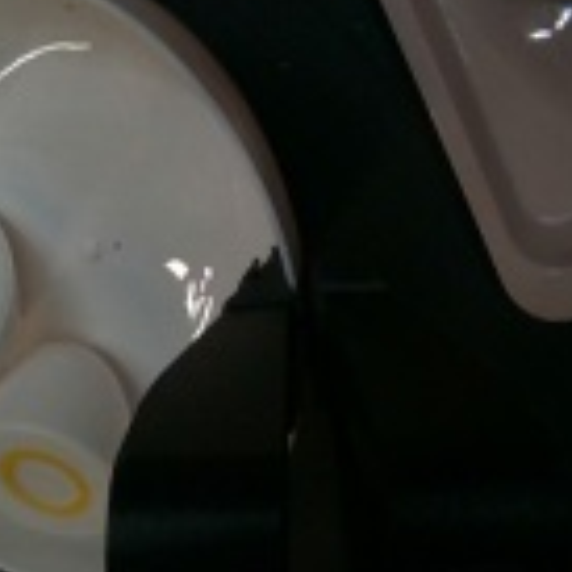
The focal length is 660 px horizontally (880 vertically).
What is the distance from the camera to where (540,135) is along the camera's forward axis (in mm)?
200

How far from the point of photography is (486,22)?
0.193 m

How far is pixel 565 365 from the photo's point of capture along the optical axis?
22.5 centimetres

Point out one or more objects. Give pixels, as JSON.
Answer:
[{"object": "pan", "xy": [27, 215]}]

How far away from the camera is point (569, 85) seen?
19.4cm

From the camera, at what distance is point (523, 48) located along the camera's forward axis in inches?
7.61
